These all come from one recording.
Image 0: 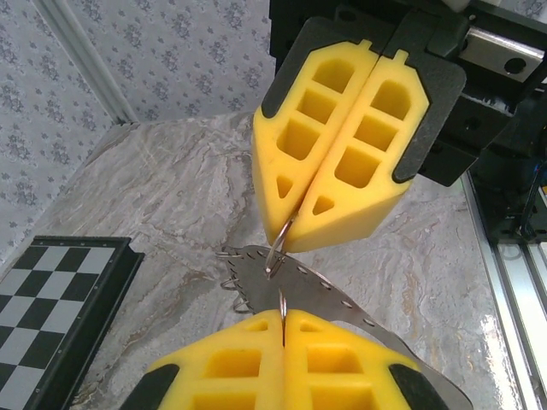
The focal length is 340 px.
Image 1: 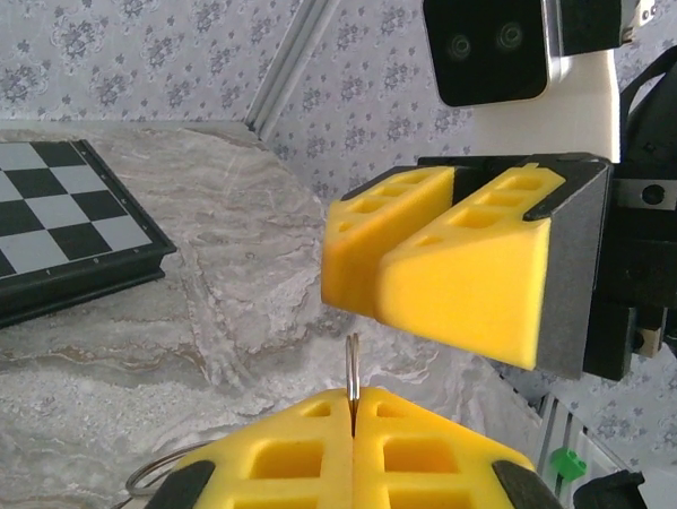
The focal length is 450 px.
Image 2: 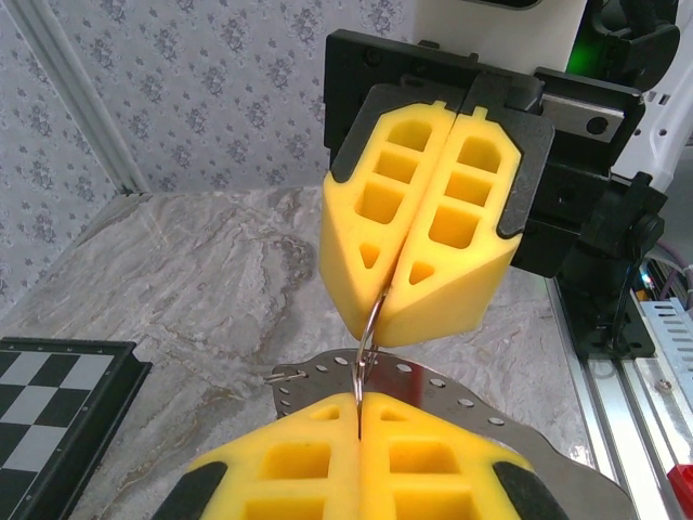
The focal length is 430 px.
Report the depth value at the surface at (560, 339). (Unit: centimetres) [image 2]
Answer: 43.6
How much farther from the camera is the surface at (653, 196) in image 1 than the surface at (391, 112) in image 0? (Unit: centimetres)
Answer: 2.4
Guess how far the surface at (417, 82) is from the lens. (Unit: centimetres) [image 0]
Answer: 9.9
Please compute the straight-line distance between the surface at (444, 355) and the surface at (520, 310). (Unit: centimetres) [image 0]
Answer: 9.2
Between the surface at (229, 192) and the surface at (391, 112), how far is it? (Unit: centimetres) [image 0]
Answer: 45.6
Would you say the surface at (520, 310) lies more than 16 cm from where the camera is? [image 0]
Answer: Yep
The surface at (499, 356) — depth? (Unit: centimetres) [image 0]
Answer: 31.2
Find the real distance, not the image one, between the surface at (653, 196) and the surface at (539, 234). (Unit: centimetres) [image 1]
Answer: 6.7
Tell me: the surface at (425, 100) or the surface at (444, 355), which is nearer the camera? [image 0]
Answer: surface at (425, 100)
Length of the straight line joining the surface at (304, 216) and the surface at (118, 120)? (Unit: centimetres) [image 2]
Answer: 42.2
